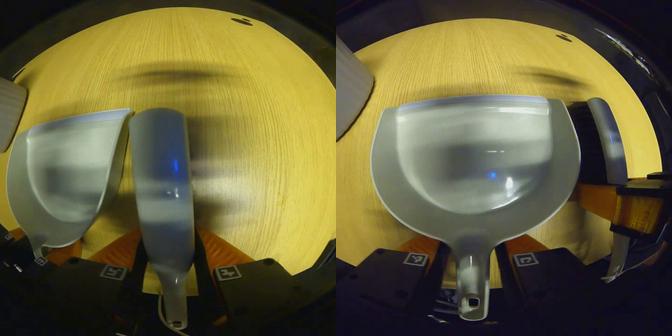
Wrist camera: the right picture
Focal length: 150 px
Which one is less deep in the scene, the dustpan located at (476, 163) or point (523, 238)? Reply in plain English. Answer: Of the two, the dustpan located at (476, 163) and point (523, 238), the one nearest the camera is point (523, 238).
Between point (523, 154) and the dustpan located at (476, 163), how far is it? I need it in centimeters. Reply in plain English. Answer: The estimated distance from point (523, 154) to the dustpan located at (476, 163) is 4.6 cm.
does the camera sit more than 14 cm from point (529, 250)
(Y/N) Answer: N.
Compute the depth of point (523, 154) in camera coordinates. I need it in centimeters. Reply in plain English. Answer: The range from the camera to point (523, 154) is 14.3 cm.
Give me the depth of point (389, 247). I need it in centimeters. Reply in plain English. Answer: Point (389, 247) sits 11.0 cm from the camera.
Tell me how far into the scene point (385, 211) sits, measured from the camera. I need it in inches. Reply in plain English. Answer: Seen from the camera, point (385, 211) lies at a depth of 4.5 in.
